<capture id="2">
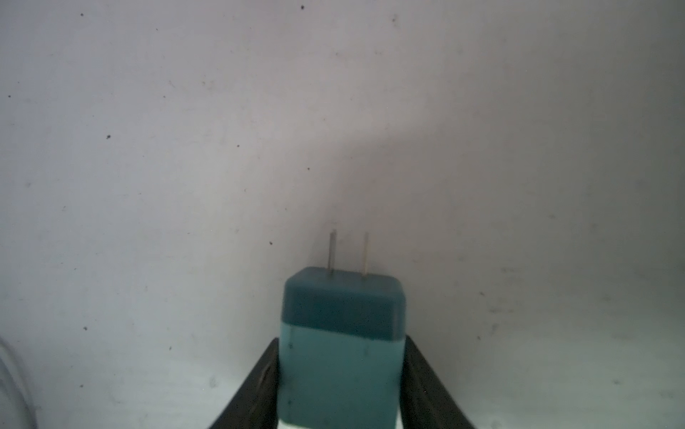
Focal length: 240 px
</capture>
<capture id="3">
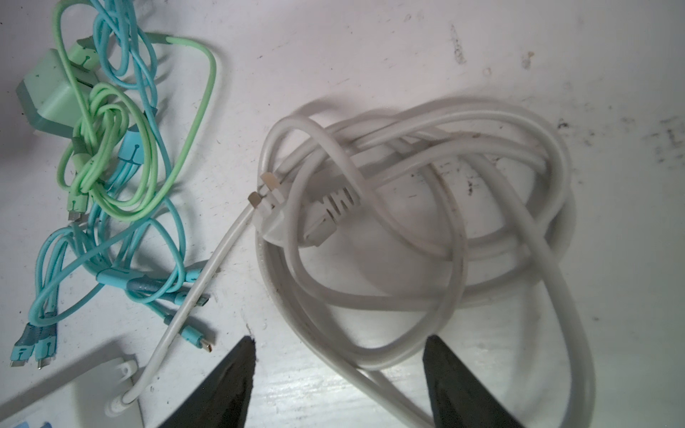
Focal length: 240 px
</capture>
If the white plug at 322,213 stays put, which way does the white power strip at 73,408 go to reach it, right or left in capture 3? Right
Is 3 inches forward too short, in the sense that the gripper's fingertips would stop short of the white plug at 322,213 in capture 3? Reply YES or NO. NO
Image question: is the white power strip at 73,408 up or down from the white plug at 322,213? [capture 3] Down
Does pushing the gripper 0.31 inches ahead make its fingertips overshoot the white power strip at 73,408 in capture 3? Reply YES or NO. NO
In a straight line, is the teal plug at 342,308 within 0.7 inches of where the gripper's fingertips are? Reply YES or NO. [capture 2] NO
